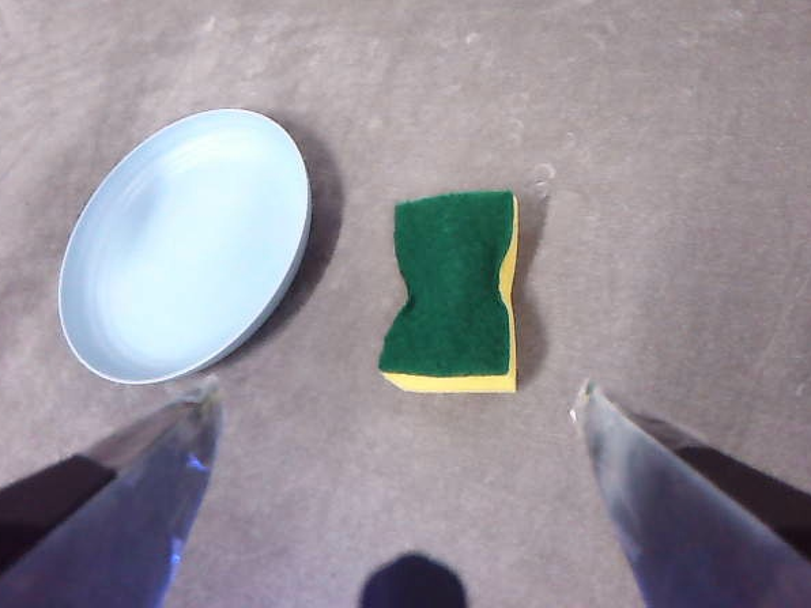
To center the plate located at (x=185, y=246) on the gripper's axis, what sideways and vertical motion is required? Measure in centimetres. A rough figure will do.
To center the plate located at (x=185, y=246) on the tool axis, the gripper moves 15 centimetres left and 6 centimetres down.

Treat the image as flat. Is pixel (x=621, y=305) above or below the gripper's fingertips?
In the image, pixel (x=621, y=305) is above the gripper's fingertips.

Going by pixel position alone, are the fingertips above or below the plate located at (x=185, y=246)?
In the picture, the fingertips are below the plate located at (x=185, y=246).

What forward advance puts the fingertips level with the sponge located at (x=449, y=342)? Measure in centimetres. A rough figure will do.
15 centimetres.

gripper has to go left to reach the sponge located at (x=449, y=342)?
No.

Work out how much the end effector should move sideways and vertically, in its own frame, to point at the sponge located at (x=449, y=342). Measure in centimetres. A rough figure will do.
To line the gripper up with the sponge located at (x=449, y=342) in its own frame, it should move 2 centimetres right and 6 centimetres down.

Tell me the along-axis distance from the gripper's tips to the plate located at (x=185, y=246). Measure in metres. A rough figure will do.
0.30 metres more.

